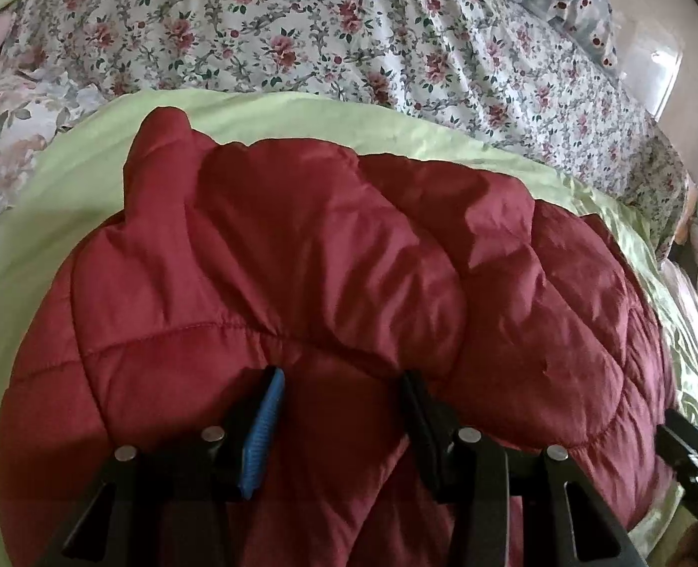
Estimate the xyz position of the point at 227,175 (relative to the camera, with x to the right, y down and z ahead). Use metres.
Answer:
(-0.059, -0.053, 0.135)

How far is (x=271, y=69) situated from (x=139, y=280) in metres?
0.384

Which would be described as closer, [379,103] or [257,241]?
[257,241]

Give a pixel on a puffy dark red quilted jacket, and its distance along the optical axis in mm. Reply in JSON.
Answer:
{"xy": [336, 280], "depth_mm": 125}

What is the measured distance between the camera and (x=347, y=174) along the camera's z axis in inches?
6.23

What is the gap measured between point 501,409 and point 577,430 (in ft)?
0.136

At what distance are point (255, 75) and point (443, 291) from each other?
401mm

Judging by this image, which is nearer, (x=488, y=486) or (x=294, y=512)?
(x=488, y=486)

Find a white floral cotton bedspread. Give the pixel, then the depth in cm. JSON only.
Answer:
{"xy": [306, 35], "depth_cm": 30.8}

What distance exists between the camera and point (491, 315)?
13.0 cm

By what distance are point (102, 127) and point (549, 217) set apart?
497 mm

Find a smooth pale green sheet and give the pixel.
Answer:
[21,280]

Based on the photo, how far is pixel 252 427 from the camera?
0.250 feet

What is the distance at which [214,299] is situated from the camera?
0.114m

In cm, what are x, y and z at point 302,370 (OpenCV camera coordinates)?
(-1.8, 3.3, 11.3)

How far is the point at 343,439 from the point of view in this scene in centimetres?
9.8

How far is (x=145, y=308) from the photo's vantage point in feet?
0.317

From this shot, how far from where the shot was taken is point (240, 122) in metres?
0.312

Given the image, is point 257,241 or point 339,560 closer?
point 339,560

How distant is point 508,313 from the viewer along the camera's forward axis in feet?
0.423
